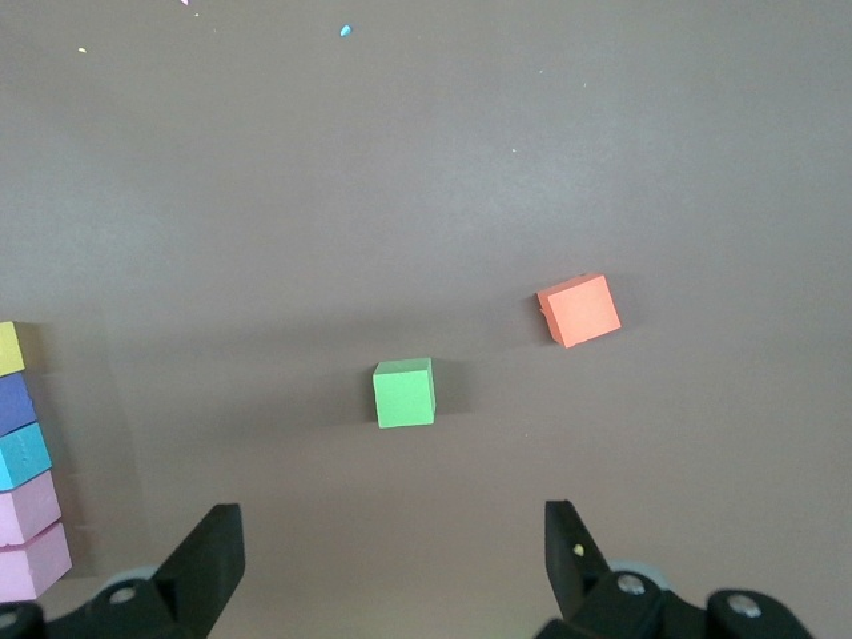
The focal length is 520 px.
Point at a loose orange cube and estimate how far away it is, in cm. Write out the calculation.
Position in the image: (579, 308)
Opposite edges: (568, 281), (590, 339)
Size in pixels = √((590 - 568)² + (339 - 281)²) = 62 px
Real size ≈ 6.5 cm
Distance from the camera = focal length · real size / size in pixels = 520 · 6.5 / 62 = 54.5 cm
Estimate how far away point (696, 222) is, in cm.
57.2
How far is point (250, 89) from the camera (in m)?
0.562
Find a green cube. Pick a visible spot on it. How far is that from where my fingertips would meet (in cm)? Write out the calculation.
Where the fingertips would meet: pixel (395, 509), depth ≈ 16.4 cm
Green cube: pixel (405, 394), depth ≈ 54.9 cm
Ahead = object depth - fingertip depth = 54.9 - 16.4 = 38.5 cm
Right of the fingertips ≈ -1.5 cm
Down from the fingertips ≈ 1.8 cm
Distance = √(ahead² + right² + down²) = √(38.5² + (-1.5)² + 1.8²) = 38.6 cm
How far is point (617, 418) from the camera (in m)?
0.608
